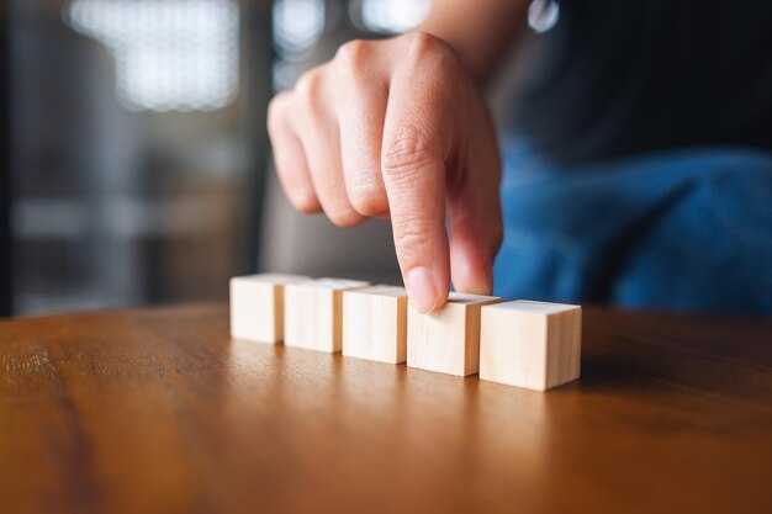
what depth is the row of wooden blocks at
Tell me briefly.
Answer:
The depth of the row of wooden blocks is 41.8 centimetres.
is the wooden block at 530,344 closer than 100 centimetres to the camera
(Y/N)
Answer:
Y.
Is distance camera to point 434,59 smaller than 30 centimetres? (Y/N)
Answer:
N.
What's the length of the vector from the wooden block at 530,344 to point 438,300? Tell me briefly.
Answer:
The Euclidean distance from the wooden block at 530,344 to point 438,300 measures 4.2 centimetres.
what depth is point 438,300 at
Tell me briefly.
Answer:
The camera sees point 438,300 at a depth of 40.8 centimetres.
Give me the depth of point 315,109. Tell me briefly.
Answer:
Looking through the camera, point 315,109 is about 50.9 centimetres away.
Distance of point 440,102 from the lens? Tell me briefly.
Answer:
Looking through the camera, point 440,102 is about 45.6 centimetres away.
